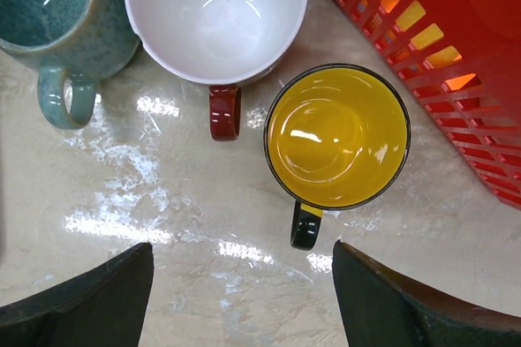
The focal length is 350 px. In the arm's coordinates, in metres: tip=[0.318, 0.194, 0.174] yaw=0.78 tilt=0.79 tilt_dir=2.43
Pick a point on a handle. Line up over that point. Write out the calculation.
Handle: pixel (53, 77)
Going straight down, the gripper lands at: (259, 212)
Gap right in the picture ≈ -0.136 m
Gap up in the picture ≈ 0.099 m
Picture right, in the arm's axes = (cos(yaw), sin(yaw)) = (cos(0.78), sin(0.78)) = (0.711, 0.703)
Picture up, in the arm's axes = (-sin(yaw), cos(yaw)) = (-0.703, 0.711)
Move = gap right * picture right + gap up * picture up = -0.136 * (0.711, 0.703) + 0.099 * (-0.703, 0.711) = (-0.166, -0.025) m
Target = tip + move = (0.318, 0.194) + (-0.166, -0.025) = (0.152, 0.169) m
Length of the move = sqrt((-0.166)^2 + (-0.025)^2) = 0.168 m
Lined up before the move (within 0.02 m)? 0.168 >= 0.02, so no
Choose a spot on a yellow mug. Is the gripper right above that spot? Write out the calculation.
Yellow mug: pixel (337, 128)
Going straight down, the gripper lands at: (259, 212)
Gap right in the picture ≈ 0.064 m
Gap up in the picture ≈ 0.072 m
Picture right, in the arm's axes = (cos(yaw), sin(yaw)) = (cos(0.78), sin(0.78)) = (0.711, 0.703)
Picture up, in the arm's axes = (-sin(yaw), cos(yaw)) = (-0.703, 0.711)
Move = gap right * picture right + gap up * picture up = 0.064 * (0.711, 0.703) + 0.072 * (-0.703, 0.711) = (-0.005, 0.096) m
Target = tip + move = (0.318, 0.194) + (-0.005, 0.096) = (0.313, 0.290) m
Length of the move = sqrt((-0.005)^2 + 0.096^2) = 0.096 m
Lined up (within 0.02 m)? 0.096 >= 0.02, so no
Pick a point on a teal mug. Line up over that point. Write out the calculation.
Teal mug: pixel (74, 37)
Going straight down, the gripper lands at: (259, 212)
Gap right in the picture ≈ -0.111 m
Gap up in the picture ≈ 0.118 m
Picture right, in the arm's axes = (cos(yaw), sin(yaw)) = (cos(0.78), sin(0.78)) = (0.711, 0.703)
Picture up, in the arm's axes = (-sin(yaw), cos(yaw)) = (-0.703, 0.711)
Move = gap right * picture right + gap up * picture up = -0.111 * (0.711, 0.703) + 0.118 * (-0.703, 0.711) = (-0.162, 0.006) m
Target = tip + move = (0.318, 0.194) + (-0.162, 0.006) = (0.156, 0.200) m
Length of the move = sqrt((-0.162)^2 + 0.006^2) = 0.162 m
Lined up before the move (within 0.02 m)? 0.162 >= 0.02, so no
